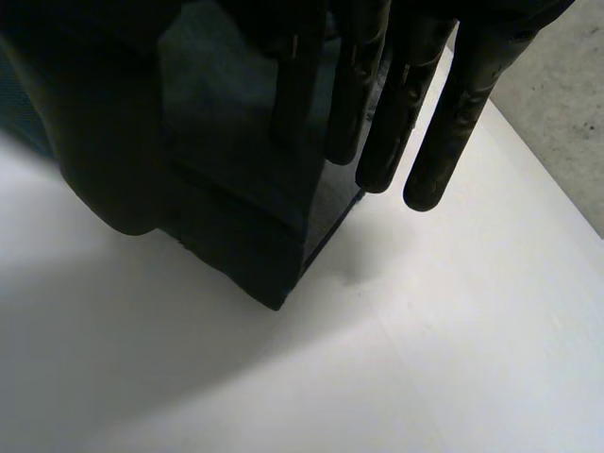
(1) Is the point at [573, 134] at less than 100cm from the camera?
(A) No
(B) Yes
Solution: B
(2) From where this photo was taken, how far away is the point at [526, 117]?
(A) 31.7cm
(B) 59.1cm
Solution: B
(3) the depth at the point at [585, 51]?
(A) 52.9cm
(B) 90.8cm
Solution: A
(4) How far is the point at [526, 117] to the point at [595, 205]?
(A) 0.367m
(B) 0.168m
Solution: B
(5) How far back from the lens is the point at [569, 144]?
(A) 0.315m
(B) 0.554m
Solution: B
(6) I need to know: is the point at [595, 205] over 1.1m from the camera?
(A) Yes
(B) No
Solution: B
